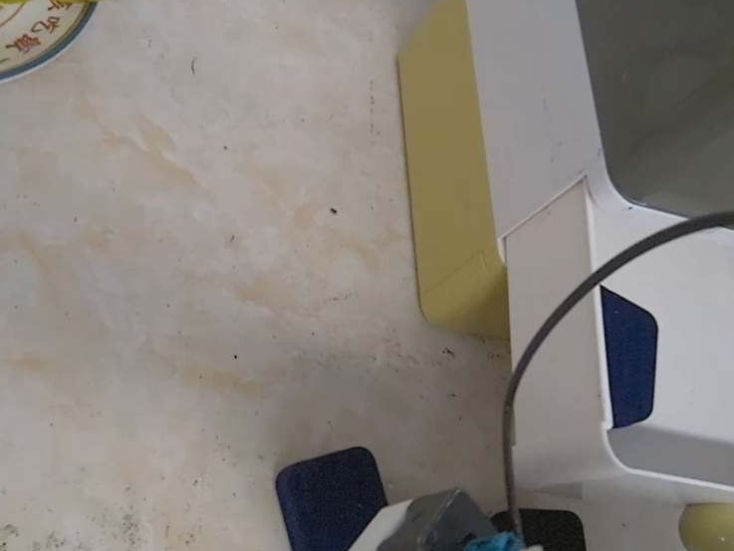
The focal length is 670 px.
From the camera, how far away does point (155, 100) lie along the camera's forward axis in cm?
38.4

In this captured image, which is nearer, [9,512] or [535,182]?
[9,512]

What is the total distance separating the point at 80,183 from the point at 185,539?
0.594ft

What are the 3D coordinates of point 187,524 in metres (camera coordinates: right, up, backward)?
(-0.087, -0.114, -0.304)

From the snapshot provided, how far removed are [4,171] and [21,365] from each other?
9.6cm

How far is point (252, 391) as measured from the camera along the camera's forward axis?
1.142 ft

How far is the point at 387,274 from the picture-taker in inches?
16.78

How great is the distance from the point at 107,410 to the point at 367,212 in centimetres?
20.5

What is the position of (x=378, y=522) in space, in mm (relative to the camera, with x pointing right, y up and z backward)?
(3, -83, -233)

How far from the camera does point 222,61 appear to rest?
42.1cm

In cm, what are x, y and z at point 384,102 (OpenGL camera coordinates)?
(0.8, 10.7, -48.1)

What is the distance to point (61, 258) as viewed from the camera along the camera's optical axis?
0.32m

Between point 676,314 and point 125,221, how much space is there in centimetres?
30.4

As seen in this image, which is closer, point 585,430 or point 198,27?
point 585,430

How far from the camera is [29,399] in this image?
286mm

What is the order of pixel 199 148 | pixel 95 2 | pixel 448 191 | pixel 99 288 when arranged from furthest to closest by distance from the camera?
pixel 448 191, pixel 199 148, pixel 95 2, pixel 99 288

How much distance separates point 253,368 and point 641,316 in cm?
19.8

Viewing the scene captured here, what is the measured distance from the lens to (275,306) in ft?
1.23

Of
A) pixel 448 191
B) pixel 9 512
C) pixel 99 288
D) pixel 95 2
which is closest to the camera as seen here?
pixel 9 512

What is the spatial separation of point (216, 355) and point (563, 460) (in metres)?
0.17

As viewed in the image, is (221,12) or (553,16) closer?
(553,16)

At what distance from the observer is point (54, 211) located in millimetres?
326

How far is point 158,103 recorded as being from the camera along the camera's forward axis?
0.38 metres
